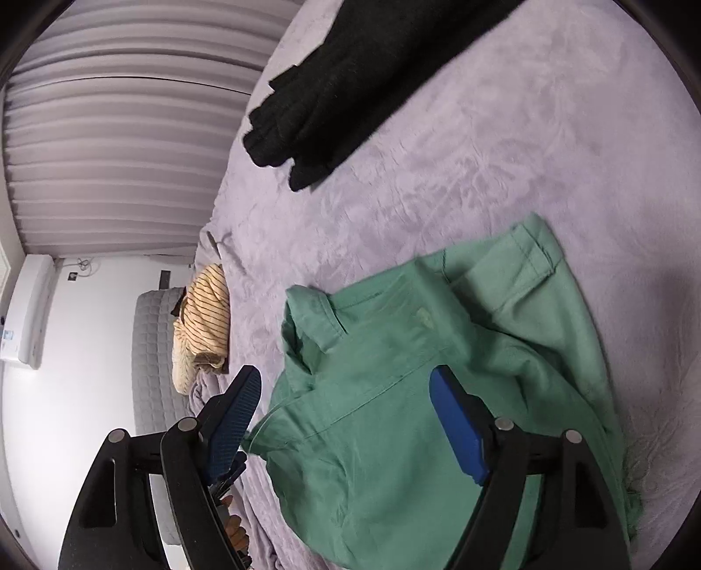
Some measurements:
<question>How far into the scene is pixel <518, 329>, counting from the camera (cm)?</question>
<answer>12.1 centimetres</answer>
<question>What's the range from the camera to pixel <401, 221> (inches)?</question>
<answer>8.1 inches</answer>
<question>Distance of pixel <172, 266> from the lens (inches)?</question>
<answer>74.2 inches</answer>
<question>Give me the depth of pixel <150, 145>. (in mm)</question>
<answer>1044 millimetres</answer>
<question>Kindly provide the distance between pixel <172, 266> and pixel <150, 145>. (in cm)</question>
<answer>107.7 centimetres</answer>
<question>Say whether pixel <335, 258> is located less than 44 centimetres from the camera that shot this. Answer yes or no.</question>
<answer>yes</answer>
